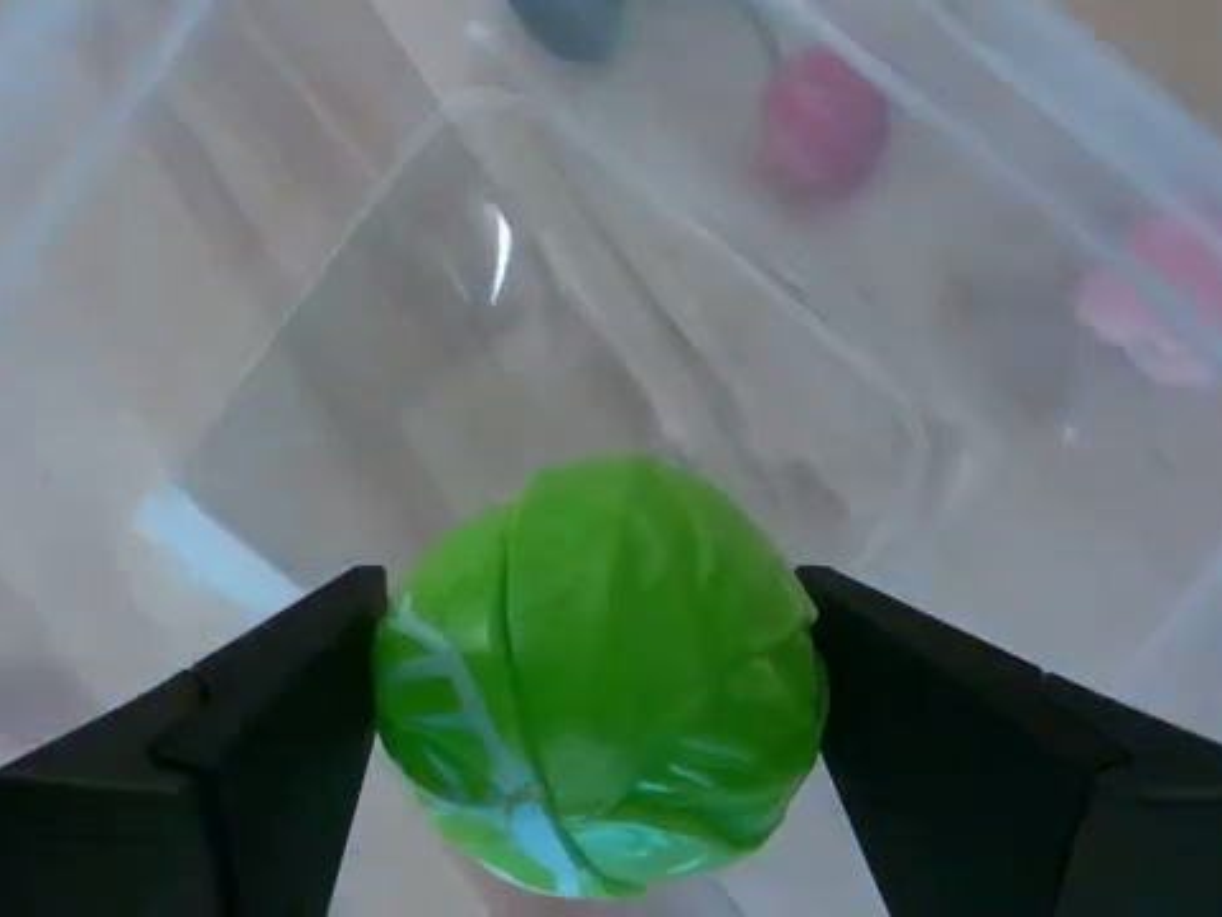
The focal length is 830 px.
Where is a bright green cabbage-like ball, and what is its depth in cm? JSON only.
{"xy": [599, 676], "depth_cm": 8.1}
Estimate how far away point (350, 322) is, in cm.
16.5
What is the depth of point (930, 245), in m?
0.156
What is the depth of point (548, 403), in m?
0.163
